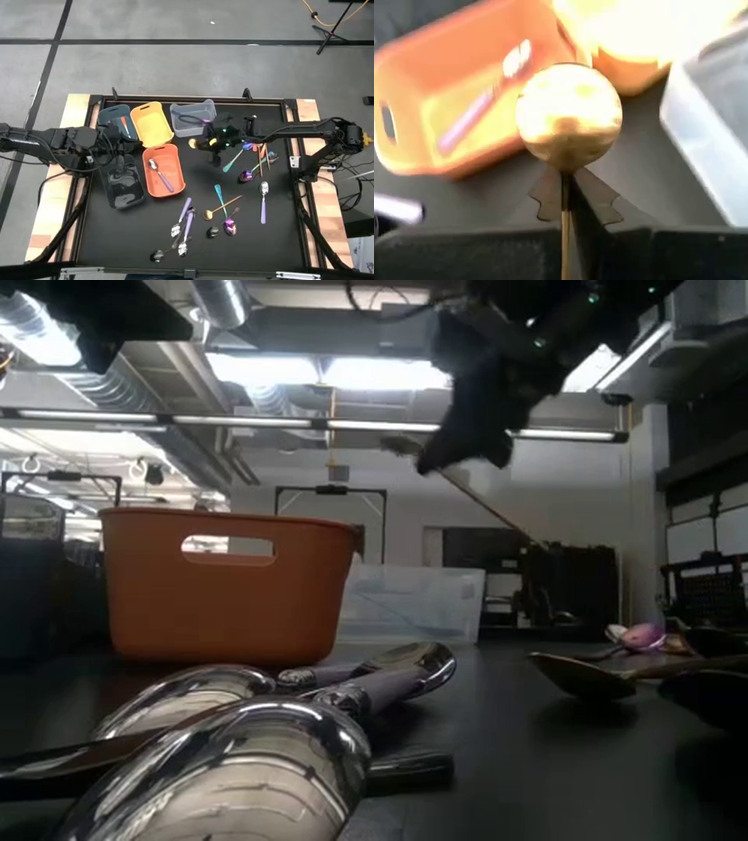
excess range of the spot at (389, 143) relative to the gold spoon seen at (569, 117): 13.5 cm
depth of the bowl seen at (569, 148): 9.0 cm
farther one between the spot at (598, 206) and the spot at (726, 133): the spot at (726, 133)
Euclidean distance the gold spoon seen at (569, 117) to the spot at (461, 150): 23.2 cm
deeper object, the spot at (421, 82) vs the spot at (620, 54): the spot at (421, 82)
